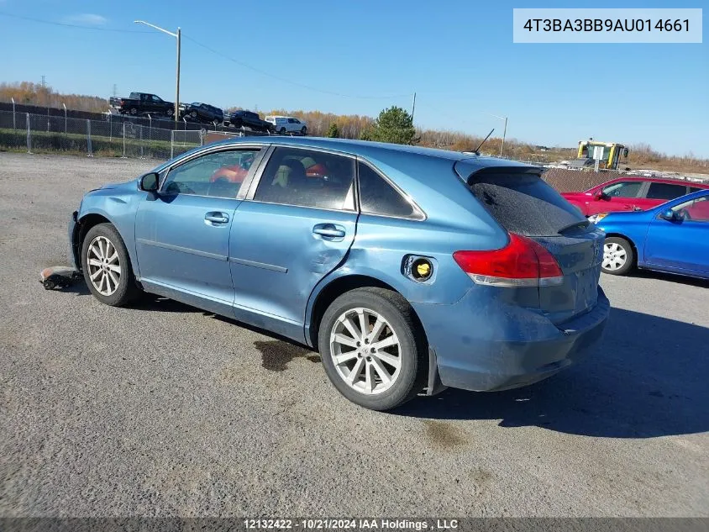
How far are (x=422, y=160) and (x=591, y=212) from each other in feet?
35.8

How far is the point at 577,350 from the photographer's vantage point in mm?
3718

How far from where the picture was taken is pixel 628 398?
14.3 feet

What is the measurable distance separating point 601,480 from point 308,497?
1.61 metres

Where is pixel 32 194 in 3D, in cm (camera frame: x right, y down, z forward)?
(-686, -152, 1272)

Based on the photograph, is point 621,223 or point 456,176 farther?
point 621,223

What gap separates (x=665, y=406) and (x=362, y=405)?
2.25 m

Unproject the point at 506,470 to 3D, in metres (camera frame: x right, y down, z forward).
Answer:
(0.83, 1.12, 3.27)

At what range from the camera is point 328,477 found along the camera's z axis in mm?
3045

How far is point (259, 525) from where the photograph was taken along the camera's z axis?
2645 millimetres

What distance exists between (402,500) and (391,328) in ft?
3.48

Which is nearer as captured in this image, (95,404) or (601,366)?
(95,404)

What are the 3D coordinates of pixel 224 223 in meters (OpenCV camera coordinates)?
(-0.98, -0.32, 4.49)

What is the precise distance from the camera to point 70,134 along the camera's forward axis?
31.1 metres

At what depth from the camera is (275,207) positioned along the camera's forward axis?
429 centimetres

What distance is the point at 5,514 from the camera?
2566 mm

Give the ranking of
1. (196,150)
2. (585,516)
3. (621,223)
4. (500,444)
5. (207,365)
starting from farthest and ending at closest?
(621,223) → (196,150) → (207,365) → (500,444) → (585,516)

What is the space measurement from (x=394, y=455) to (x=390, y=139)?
3542 centimetres

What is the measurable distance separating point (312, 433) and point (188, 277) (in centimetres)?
192

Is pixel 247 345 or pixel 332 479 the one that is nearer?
pixel 332 479

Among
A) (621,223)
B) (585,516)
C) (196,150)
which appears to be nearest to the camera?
(585,516)

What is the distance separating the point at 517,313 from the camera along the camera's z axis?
11.0 ft

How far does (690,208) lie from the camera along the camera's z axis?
897 centimetres
